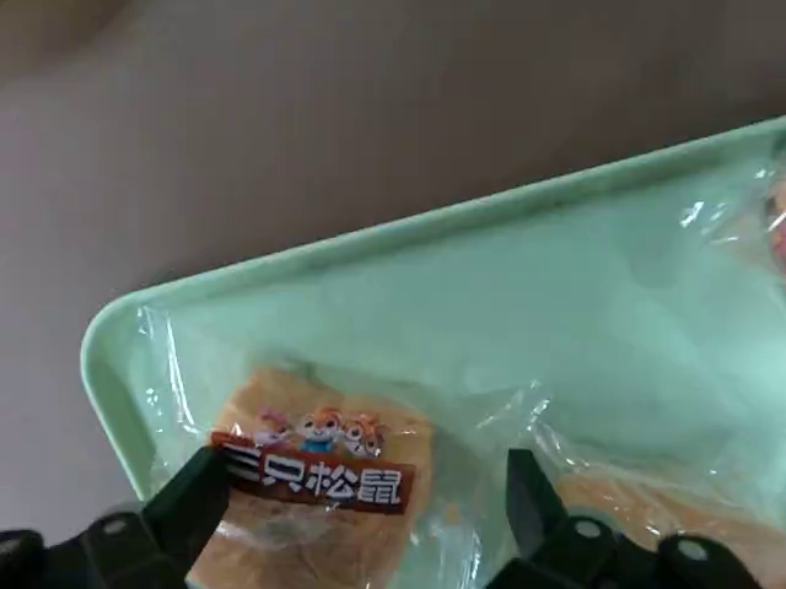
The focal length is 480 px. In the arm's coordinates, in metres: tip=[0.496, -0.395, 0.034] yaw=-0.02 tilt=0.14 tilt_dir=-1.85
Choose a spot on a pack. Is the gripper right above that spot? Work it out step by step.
Pack: pixel (322, 473)
Going straight down, the gripper lands at: (369, 455)
Offset right in the image ≈ -0.012 m
Offset up in the image ≈ 0.003 m
Image right, in the arm's axes = (cos(yaw), sin(yaw)) = (cos(-0.02), sin(-0.02)) = (1.000, -0.020)
Image up, in the arm's axes = (-sin(yaw), cos(yaw)) = (0.020, 1.000)
Move = offset right × image right + offset up × image up = -0.012 × (1.000, -0.020) + 0.003 × (0.020, 1.000) = (-0.012, 0.003) m
Goal = tip + move = (0.496, -0.395) + (-0.012, 0.003) = (0.484, -0.392) m
Distance to move = √((-0.012)² + 0.003²) = 0.012 m
Lined up (within 0.02 m)? 0.012 < 0.02, so yes
